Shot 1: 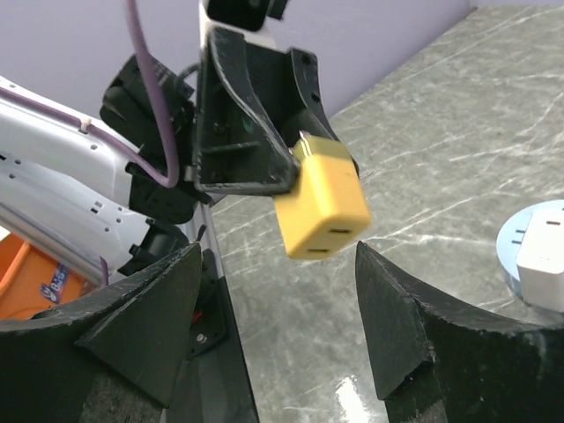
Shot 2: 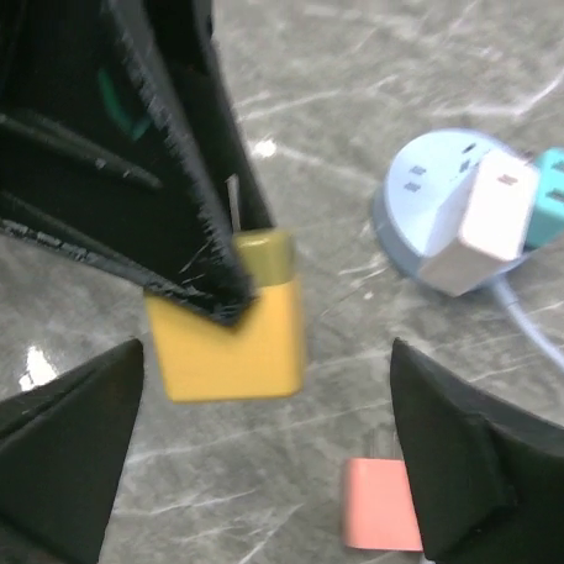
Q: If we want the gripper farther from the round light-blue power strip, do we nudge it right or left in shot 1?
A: left
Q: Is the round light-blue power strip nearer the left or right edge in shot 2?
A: right
